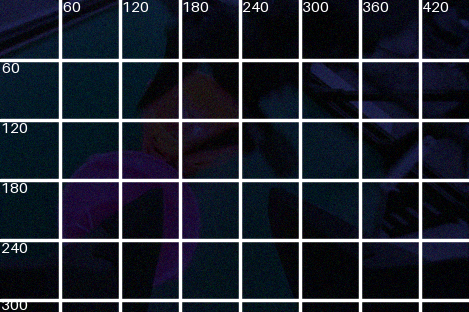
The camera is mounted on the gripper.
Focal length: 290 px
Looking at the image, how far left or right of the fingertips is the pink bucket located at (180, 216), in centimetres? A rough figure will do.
3 left
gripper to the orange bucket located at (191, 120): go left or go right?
left
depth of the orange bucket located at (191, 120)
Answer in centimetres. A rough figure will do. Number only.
45
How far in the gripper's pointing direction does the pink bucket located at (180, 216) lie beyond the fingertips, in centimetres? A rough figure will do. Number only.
21
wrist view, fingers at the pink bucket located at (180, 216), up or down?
down
